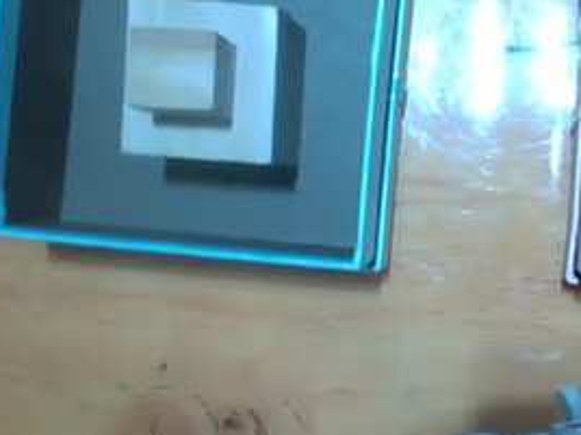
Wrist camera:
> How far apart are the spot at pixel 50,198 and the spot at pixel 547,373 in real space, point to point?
around 9.0 inches
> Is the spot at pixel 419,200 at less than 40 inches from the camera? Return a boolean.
true
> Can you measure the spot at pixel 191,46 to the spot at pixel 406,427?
around 7.5 inches
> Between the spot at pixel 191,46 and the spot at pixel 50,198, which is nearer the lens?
the spot at pixel 191,46
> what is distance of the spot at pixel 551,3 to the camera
around 16.5 inches
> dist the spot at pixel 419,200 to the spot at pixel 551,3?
around 4.1 inches
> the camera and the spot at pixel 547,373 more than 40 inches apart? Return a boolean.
false
